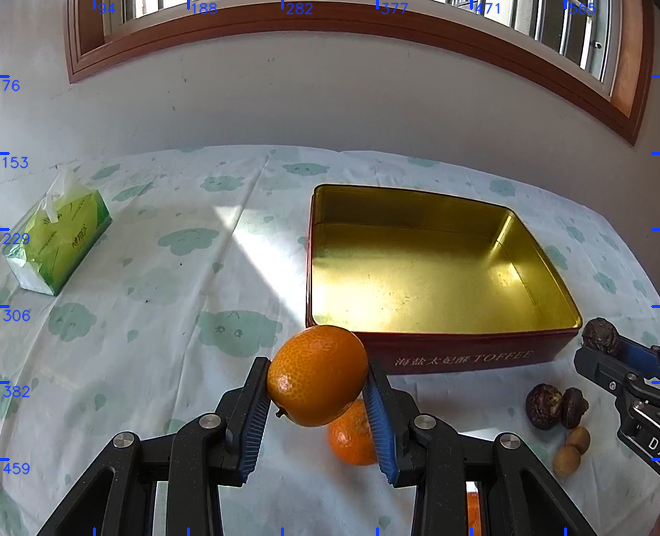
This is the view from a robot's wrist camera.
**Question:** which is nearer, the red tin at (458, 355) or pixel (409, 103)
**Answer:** The red tin at (458, 355).

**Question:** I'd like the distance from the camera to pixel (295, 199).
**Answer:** About 36 centimetres.

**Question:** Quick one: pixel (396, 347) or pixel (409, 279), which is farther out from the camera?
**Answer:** Pixel (409, 279).

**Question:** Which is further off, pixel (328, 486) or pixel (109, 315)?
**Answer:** Pixel (109, 315).

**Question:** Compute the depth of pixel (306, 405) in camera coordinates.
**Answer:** About 9 centimetres.

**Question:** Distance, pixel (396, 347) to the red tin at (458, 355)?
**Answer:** About 5 centimetres.

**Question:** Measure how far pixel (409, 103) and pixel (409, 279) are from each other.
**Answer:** About 44 centimetres.

